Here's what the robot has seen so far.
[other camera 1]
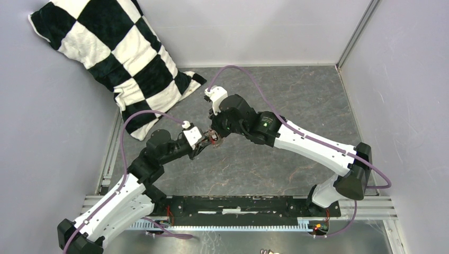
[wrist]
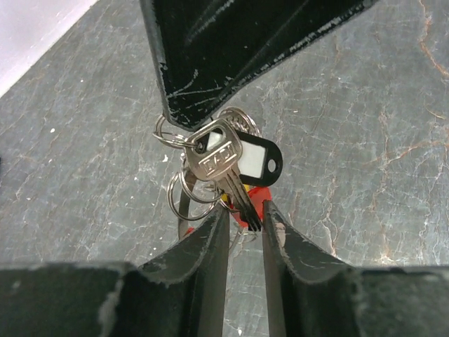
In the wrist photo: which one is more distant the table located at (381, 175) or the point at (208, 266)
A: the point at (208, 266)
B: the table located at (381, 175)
B
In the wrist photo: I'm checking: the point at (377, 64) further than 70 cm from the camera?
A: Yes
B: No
B
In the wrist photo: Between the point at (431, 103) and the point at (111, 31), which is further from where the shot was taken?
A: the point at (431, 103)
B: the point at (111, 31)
B
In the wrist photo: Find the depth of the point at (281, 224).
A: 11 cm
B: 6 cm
A
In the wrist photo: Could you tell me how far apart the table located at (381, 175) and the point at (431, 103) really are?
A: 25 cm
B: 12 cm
B
